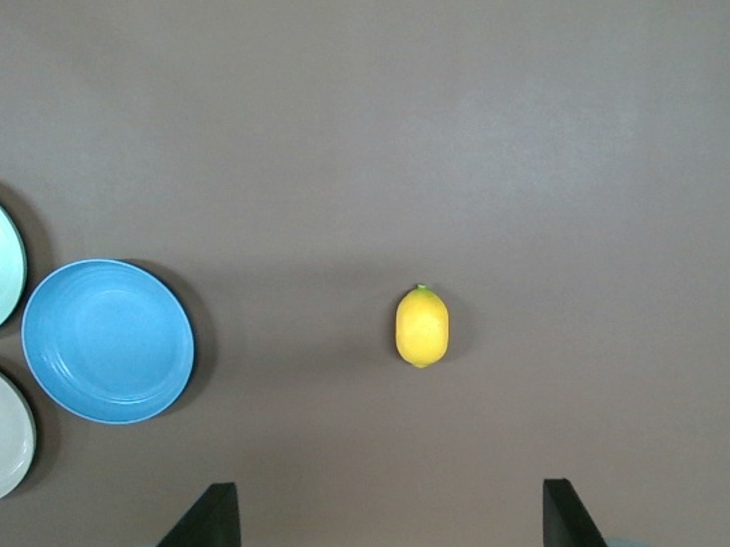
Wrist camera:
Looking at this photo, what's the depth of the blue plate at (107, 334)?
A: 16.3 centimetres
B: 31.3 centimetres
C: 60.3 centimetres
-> C: 60.3 centimetres
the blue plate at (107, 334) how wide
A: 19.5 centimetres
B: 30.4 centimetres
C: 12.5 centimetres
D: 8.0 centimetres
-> A: 19.5 centimetres
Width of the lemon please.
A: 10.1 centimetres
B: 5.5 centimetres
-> B: 5.5 centimetres
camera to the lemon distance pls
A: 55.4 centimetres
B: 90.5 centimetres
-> A: 55.4 centimetres
